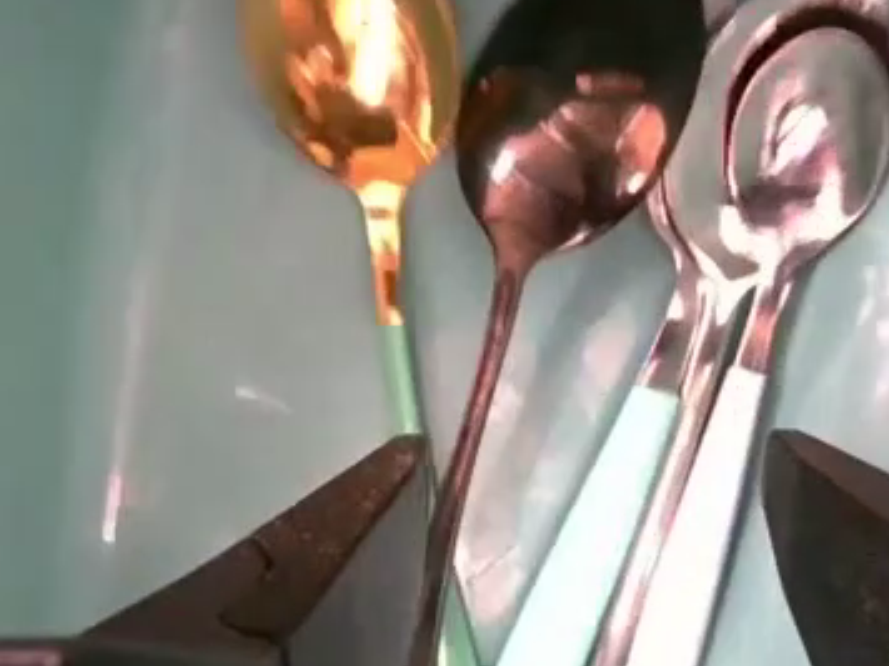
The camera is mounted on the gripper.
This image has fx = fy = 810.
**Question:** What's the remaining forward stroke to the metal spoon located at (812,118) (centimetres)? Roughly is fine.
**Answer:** Approximately 6 centimetres.

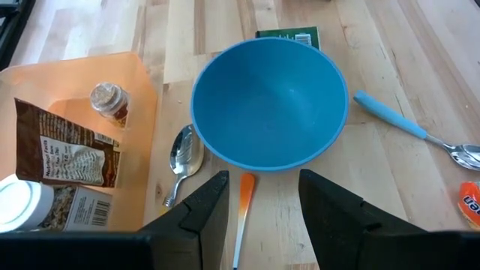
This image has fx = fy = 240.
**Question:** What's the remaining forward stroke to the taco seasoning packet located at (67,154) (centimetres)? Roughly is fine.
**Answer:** Approximately 10 centimetres.

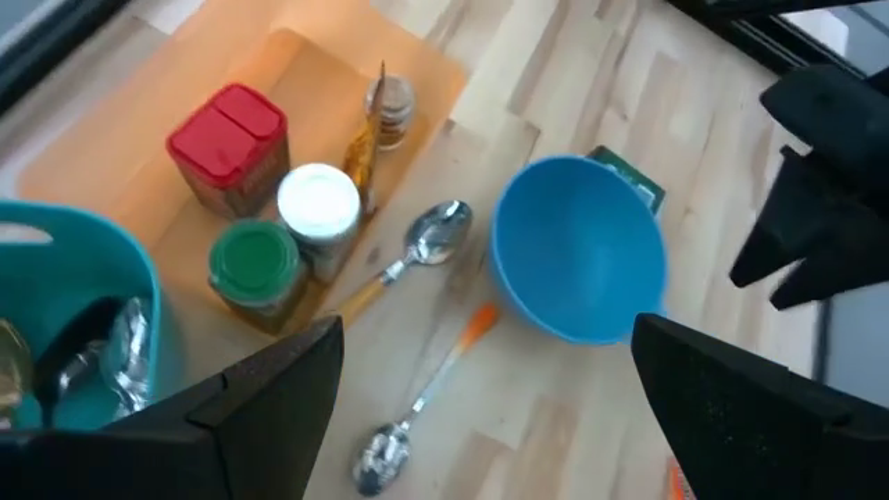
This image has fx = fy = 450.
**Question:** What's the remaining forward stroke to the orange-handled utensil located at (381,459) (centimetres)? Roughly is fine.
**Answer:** Approximately 14 centimetres.

